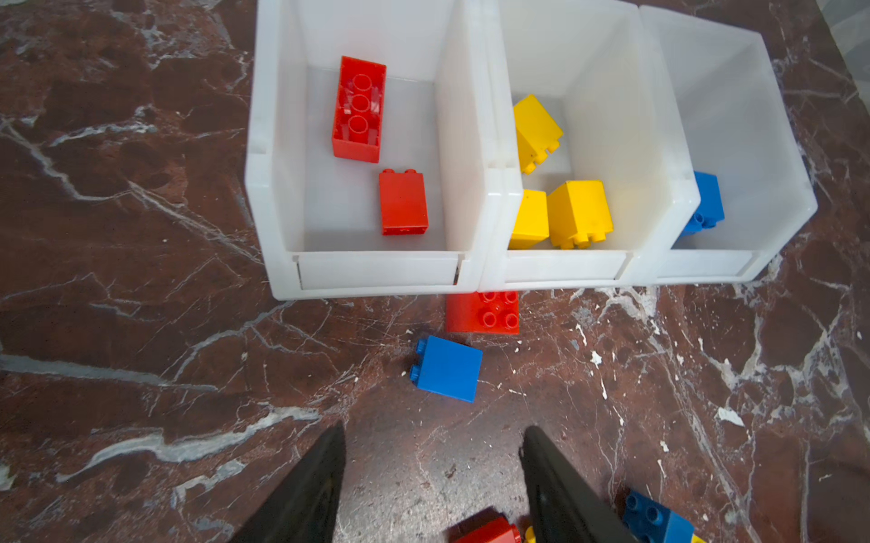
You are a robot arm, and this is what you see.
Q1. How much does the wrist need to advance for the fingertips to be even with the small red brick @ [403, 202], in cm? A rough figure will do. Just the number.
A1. 15

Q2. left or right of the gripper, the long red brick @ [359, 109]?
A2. left

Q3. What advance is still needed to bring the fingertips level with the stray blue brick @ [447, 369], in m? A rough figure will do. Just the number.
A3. 0.09

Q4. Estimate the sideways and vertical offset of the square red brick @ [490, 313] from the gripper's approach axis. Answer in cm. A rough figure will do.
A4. right 4, then down 3

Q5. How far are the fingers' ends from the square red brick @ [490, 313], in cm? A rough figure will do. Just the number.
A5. 12

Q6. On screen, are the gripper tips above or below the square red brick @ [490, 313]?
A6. Below.

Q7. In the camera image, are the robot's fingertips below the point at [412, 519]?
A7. No.

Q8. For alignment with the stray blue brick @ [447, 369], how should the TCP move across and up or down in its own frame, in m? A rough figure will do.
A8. right 0.01, then down 0.05

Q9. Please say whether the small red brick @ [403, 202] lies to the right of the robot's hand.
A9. No.

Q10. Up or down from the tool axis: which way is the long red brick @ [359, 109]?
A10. up

